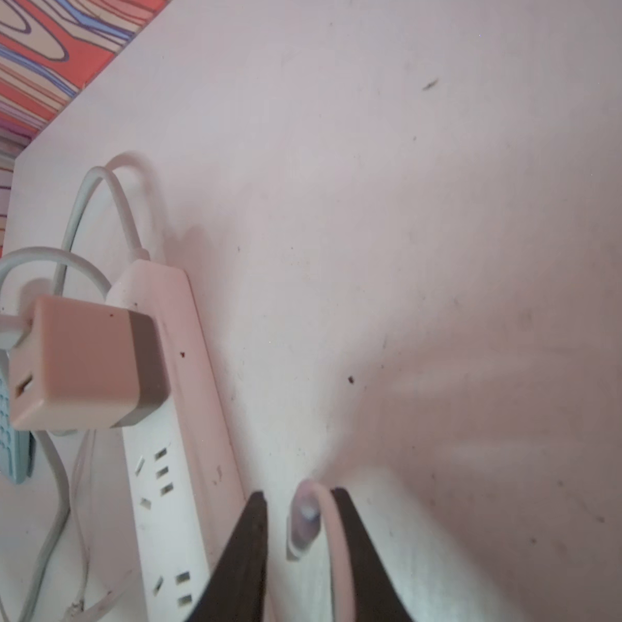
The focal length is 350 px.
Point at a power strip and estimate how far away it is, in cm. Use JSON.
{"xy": [188, 495], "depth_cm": 13.1}
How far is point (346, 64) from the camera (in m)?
0.136
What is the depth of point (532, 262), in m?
0.089
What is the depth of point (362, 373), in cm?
11.7
